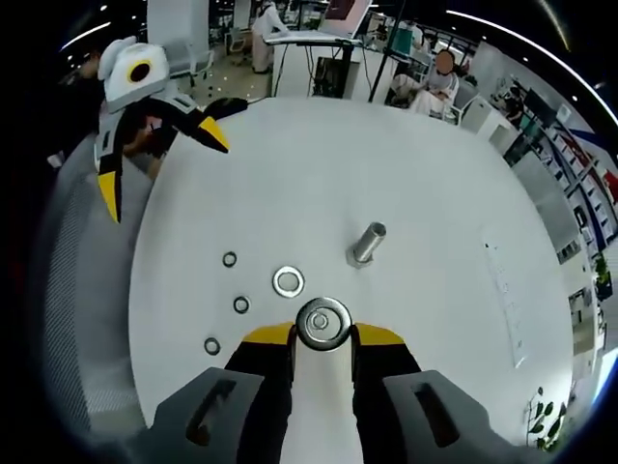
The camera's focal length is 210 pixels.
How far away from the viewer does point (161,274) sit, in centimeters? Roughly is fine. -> 20 centimeters.
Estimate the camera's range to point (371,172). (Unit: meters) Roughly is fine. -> 0.33 meters.
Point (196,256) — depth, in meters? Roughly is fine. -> 0.22 meters.
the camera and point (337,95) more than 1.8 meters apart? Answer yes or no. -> No.
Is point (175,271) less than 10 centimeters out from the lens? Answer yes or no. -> No.
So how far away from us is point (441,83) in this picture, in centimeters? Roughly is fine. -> 119 centimeters.
